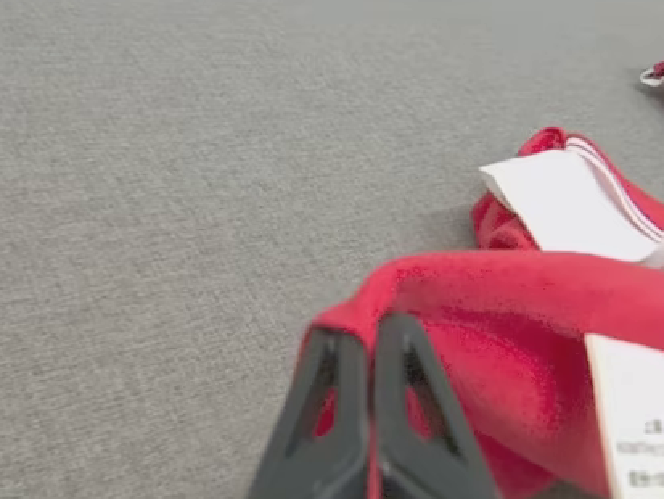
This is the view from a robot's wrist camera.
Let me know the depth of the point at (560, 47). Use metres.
0.492 metres.
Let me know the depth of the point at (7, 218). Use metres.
0.262 metres.
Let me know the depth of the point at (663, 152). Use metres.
0.431 metres.
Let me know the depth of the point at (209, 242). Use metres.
0.279 metres.
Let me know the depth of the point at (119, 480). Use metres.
0.215 metres.
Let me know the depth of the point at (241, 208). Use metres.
0.296 metres.
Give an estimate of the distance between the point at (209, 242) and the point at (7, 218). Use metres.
0.064 metres.
